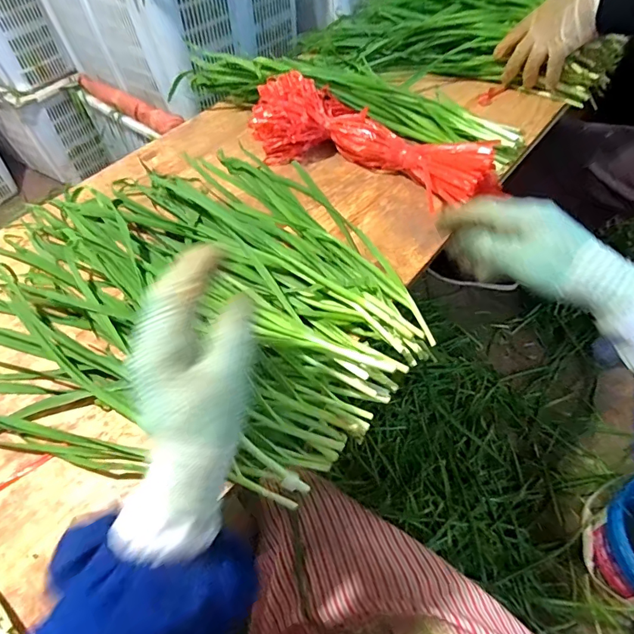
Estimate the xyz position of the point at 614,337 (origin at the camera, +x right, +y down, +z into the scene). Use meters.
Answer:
(0.218, 0.015, 0.329)

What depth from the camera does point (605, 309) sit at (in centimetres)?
32.1

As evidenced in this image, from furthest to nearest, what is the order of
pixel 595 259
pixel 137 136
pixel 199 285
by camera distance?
1. pixel 137 136
2. pixel 595 259
3. pixel 199 285

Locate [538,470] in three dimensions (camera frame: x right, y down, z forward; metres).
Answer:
(0.450, 0.312, 0.911)

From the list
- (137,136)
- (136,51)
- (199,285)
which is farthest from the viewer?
(137,136)

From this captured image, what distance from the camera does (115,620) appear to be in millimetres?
210

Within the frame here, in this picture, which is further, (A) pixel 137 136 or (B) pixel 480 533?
(A) pixel 137 136

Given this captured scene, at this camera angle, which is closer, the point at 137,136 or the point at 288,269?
the point at 288,269

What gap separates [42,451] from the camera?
0.36 metres

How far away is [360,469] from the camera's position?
34.59 inches

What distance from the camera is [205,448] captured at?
242 millimetres

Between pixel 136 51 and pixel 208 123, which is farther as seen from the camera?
pixel 136 51

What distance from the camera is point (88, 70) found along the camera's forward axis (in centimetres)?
122.2

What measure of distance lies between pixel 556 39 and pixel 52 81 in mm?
1333

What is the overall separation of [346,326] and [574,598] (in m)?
0.73

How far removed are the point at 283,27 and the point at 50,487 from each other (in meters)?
1.12

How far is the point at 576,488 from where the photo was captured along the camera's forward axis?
88.9 centimetres

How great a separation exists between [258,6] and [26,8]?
0.69 metres

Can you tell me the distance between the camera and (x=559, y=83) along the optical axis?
631mm

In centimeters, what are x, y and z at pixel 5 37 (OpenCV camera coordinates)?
(-82.3, -73.7, 118.2)

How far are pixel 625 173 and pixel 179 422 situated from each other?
0.80 metres

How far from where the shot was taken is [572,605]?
76.6 centimetres

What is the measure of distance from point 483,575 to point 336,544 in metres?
0.43
